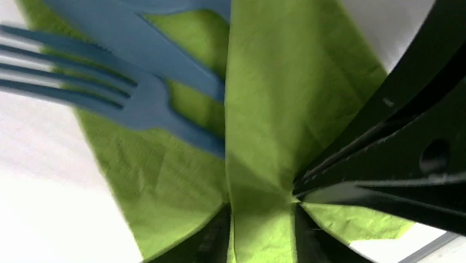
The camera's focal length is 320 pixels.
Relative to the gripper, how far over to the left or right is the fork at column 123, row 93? Left by 0.041 metres
